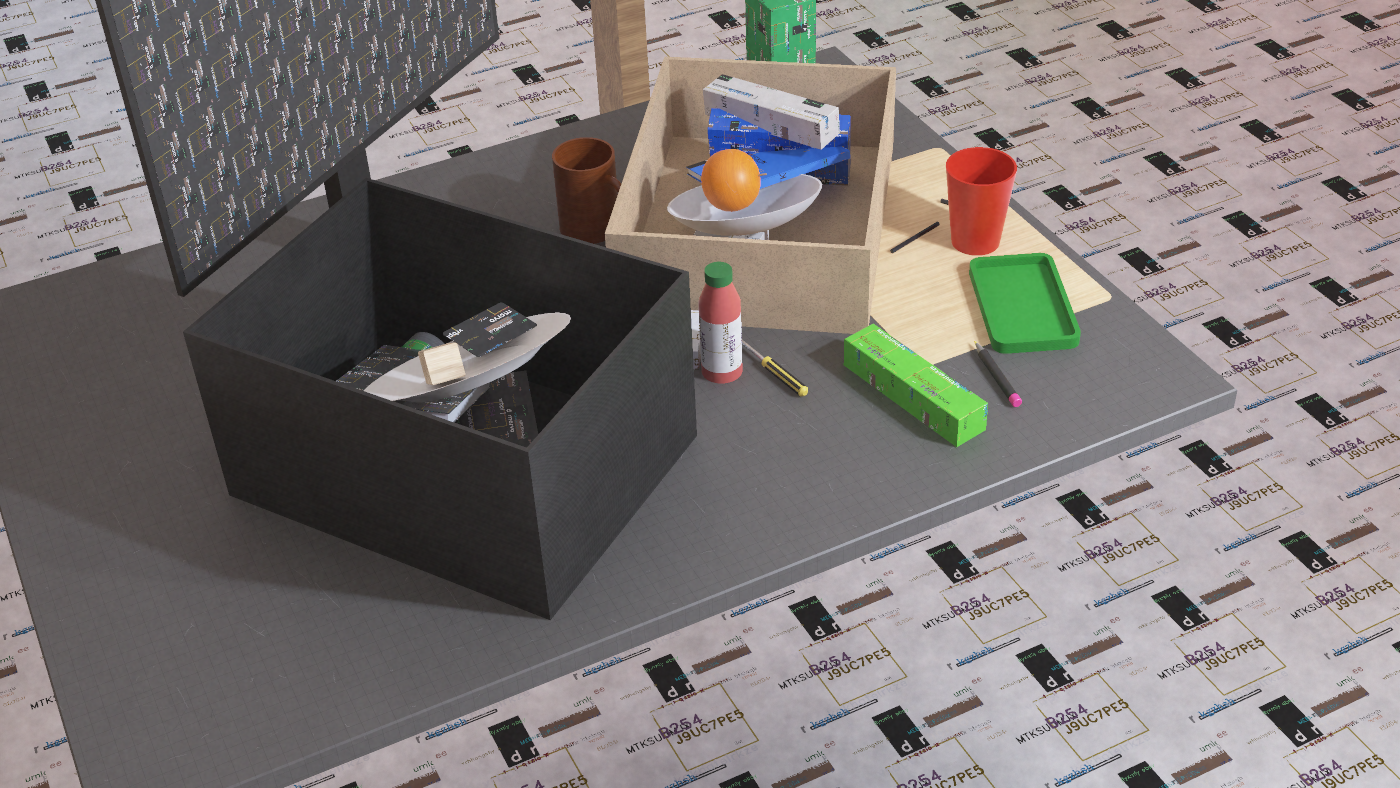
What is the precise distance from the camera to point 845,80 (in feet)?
7.530

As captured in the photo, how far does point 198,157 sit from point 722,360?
598mm

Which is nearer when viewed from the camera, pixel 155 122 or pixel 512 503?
pixel 512 503

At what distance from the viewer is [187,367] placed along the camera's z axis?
205.6cm

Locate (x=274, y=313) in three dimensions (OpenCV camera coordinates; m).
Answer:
(-0.443, -0.084, 1.861)

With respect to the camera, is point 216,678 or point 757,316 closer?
point 216,678

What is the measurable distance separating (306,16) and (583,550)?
2.229ft

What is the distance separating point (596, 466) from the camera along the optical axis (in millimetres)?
1729

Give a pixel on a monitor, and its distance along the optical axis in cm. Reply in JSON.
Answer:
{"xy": [271, 102], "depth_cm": 194.7}

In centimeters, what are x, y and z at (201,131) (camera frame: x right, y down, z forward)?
(-51.9, -27.3, 186.0)

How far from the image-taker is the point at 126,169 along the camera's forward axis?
3817 millimetres

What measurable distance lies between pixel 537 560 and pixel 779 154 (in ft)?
2.496

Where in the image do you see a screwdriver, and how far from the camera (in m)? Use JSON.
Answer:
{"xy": [780, 372], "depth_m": 1.991}

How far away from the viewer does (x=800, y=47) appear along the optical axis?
7.651ft

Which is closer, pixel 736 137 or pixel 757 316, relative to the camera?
pixel 757 316

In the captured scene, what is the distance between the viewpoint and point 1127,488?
2.958m

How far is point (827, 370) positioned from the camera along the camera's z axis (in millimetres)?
2010

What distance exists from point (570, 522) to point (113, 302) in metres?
0.769

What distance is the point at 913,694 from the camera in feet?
8.663
